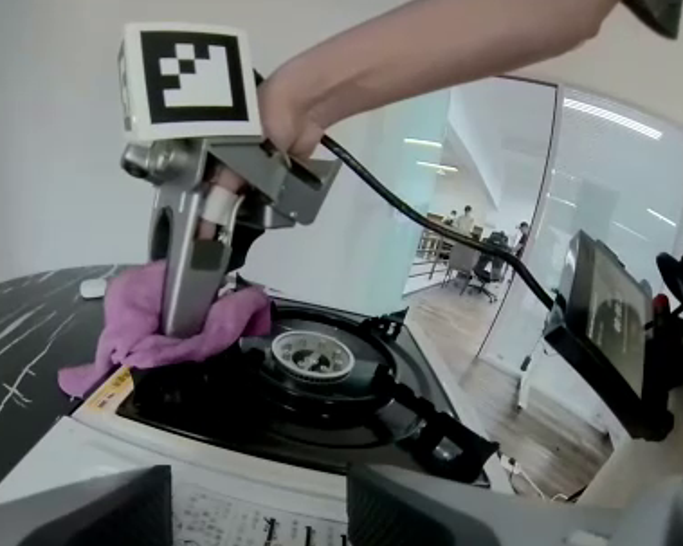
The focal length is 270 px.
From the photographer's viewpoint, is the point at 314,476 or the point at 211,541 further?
the point at 314,476

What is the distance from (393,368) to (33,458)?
24.2 cm

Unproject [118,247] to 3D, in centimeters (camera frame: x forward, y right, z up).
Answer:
(70.9, -71.2, 12.1)

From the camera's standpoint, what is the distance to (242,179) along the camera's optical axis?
15.2cm

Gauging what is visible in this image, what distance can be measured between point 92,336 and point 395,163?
2036 mm

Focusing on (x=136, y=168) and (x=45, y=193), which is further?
(x=45, y=193)

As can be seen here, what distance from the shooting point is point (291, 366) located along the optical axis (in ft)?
0.61

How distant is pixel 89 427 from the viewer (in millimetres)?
81

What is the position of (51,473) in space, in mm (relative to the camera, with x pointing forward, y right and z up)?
(51, -119, -80)

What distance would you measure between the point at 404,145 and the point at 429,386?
207.3 centimetres

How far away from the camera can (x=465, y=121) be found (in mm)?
2648

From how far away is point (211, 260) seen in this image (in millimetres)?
156

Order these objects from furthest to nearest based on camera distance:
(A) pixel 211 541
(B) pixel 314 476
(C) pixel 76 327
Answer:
(C) pixel 76 327 > (B) pixel 314 476 > (A) pixel 211 541

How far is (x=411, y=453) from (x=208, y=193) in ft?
0.62

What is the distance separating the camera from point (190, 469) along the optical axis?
0.279 feet

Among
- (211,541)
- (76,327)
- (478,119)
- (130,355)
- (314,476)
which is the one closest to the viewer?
(211,541)

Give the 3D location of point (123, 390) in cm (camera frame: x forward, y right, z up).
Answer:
(11.4, -12.5, -6.5)

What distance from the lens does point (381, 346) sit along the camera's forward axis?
0.25 meters

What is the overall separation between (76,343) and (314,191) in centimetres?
34.0

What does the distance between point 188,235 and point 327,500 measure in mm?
156

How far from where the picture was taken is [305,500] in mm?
90

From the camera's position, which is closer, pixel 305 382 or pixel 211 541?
pixel 211 541

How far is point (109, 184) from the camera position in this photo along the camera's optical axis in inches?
25.50
